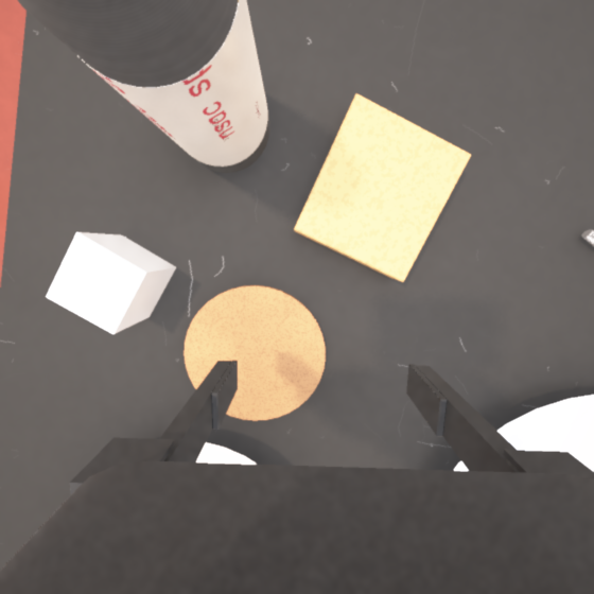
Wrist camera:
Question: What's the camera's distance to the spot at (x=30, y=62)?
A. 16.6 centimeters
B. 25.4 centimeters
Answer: A.

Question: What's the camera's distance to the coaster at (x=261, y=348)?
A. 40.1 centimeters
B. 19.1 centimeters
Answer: B.

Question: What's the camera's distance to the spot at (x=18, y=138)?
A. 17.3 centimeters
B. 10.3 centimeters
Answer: A.

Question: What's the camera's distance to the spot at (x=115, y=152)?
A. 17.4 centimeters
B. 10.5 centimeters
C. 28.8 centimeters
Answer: A.

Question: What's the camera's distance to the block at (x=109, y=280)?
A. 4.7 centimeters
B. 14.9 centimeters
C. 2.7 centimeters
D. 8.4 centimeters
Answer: B.

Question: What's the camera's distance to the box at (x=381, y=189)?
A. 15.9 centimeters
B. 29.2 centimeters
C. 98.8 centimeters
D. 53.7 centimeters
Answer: A.

